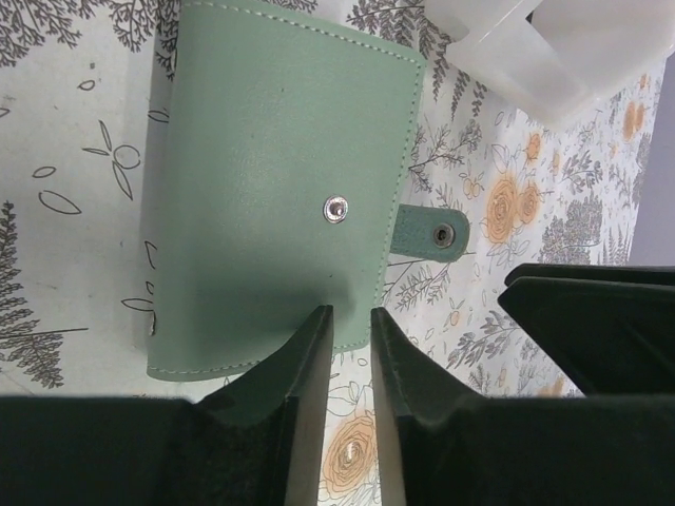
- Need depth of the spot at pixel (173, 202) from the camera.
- 12.2 cm
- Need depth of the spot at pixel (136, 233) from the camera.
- 13.1 cm
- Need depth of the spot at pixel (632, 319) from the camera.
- 13.5 cm
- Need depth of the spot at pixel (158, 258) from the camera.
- 12.7 cm
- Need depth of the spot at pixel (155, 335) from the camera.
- 12.9 cm
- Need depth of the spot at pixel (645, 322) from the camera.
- 13.4 cm
